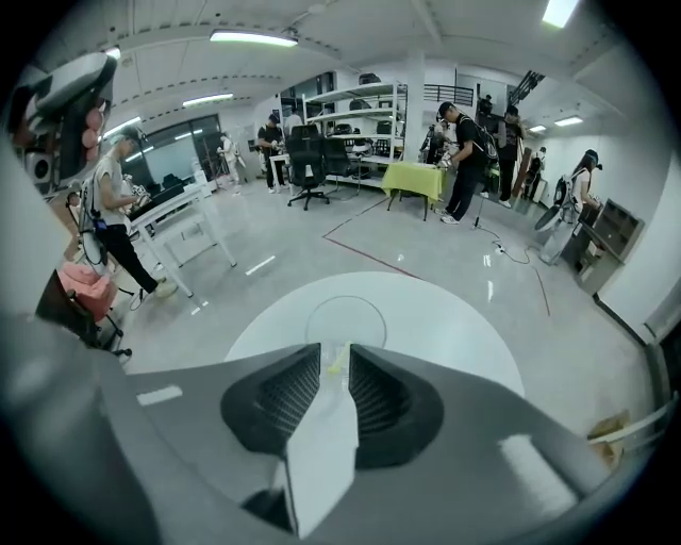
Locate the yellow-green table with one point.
(412, 181)

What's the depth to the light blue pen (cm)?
not in view

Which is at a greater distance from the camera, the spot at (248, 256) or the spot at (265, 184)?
the spot at (265, 184)

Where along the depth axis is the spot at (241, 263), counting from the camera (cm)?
163 centimetres

